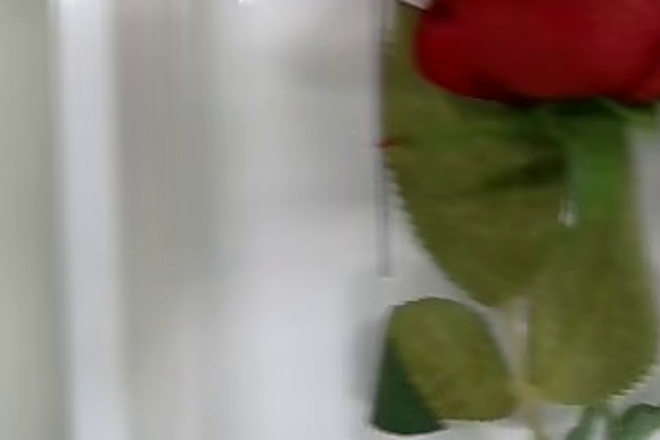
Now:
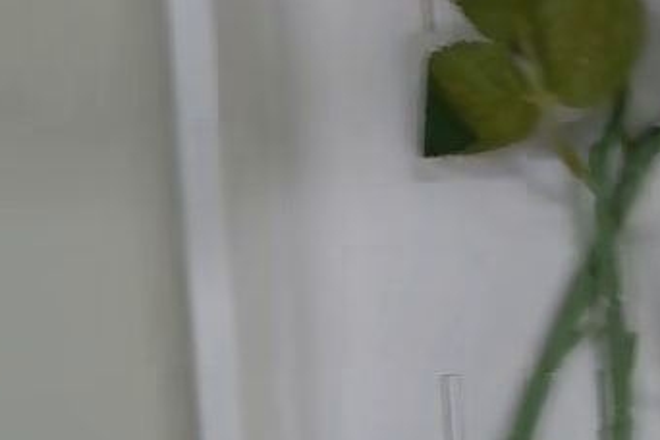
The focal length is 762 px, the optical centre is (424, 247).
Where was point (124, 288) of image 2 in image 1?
out of view
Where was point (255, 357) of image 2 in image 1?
out of view
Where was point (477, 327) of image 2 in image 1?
out of view
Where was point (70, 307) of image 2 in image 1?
out of view
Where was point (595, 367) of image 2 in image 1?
out of view
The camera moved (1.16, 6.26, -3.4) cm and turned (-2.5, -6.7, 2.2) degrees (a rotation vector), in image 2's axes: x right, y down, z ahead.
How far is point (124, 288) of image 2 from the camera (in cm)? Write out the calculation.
Match in image 1: out of view, so can't triangulate
Depth ≈ 25.3 cm
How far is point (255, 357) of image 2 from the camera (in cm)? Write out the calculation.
Match in image 1: out of view, so can't triangulate
Depth ≈ 21.9 cm
